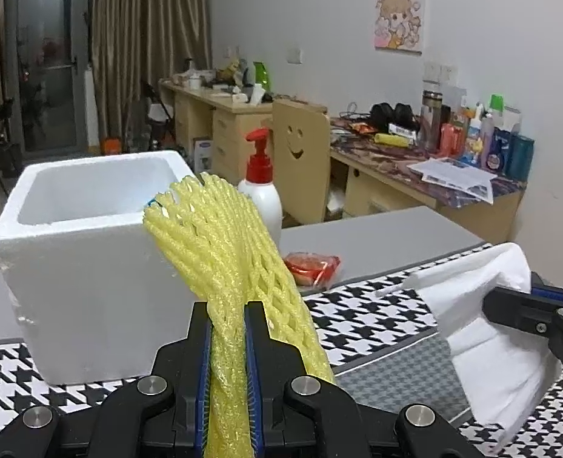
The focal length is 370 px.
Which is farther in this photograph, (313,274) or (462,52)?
(462,52)

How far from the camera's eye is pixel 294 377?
0.09 metres

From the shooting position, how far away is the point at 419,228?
25.90 inches

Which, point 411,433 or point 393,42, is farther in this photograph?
point 393,42

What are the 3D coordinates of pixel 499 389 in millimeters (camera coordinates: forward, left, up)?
(154, -114, -81)

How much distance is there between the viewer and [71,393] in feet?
0.90

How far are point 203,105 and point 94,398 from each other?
248.2 centimetres

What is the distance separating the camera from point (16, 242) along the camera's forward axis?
206 millimetres

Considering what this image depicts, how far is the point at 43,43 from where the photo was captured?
276.3cm

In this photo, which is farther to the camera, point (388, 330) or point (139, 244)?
point (388, 330)

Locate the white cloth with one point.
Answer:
(485, 340)

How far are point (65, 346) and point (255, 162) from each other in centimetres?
24.6

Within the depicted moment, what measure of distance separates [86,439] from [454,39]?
1568 mm

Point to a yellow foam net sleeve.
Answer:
(224, 243)

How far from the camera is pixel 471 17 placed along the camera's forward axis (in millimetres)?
1109

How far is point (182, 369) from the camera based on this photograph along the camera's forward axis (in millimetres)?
85

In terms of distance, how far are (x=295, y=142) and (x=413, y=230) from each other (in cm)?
72.1

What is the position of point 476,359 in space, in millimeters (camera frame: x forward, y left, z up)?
(164, -101, -66)

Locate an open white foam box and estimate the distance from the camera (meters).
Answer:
(85, 255), 0.234 meters

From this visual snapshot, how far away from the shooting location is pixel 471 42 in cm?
115.4
